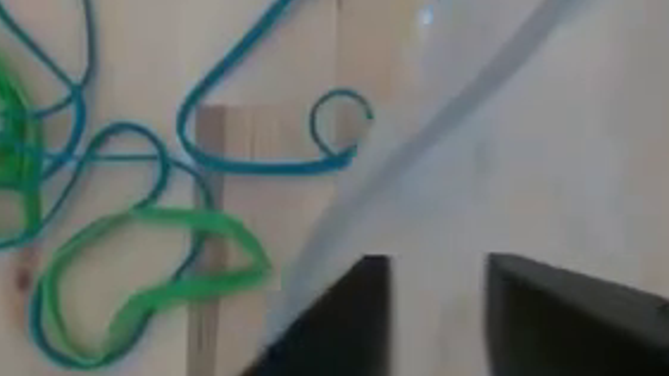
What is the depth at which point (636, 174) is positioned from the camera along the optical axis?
0.780ft

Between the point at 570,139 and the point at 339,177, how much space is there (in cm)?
7.4

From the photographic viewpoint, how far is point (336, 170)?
0.24 m

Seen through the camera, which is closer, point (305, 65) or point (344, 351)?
point (344, 351)

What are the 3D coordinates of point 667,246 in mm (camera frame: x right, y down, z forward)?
(102, 18, 233)

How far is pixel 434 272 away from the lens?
233mm

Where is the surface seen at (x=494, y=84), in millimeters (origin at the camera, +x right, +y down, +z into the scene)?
(51, -33, 243)

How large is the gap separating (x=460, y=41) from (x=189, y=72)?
8.7 cm

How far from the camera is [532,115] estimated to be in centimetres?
24.2

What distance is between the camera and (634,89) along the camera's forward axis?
24.2 centimetres

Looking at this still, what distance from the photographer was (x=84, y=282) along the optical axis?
0.23 meters

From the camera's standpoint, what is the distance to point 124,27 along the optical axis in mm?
247

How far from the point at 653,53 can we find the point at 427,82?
74 mm

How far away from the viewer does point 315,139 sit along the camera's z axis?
0.24m

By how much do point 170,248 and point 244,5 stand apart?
0.263 feet

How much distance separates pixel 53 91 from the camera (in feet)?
0.80

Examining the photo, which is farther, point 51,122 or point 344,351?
point 51,122

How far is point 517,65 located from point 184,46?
0.349 feet

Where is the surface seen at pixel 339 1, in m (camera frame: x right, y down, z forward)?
(0.002, -0.060, 0.247)

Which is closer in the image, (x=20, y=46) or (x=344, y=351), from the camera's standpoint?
(x=344, y=351)

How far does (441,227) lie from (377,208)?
0.067 ft
